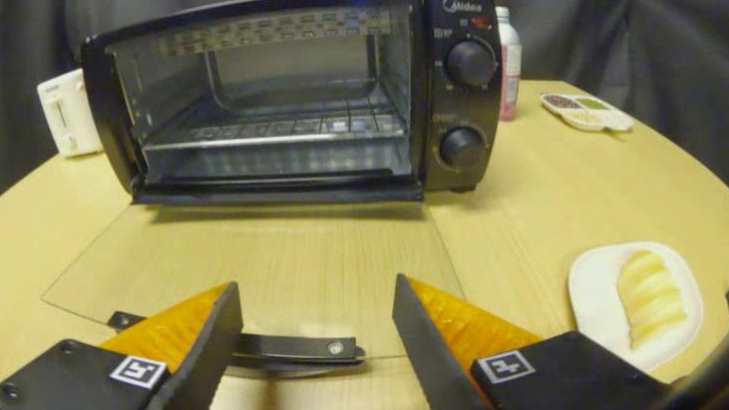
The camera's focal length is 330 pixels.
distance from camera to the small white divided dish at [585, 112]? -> 0.47 metres.
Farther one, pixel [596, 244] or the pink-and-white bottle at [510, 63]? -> Probably the pink-and-white bottle at [510, 63].
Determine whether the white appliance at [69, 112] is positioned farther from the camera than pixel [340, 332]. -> yes
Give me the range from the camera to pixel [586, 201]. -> Estimated at 0.30 metres.
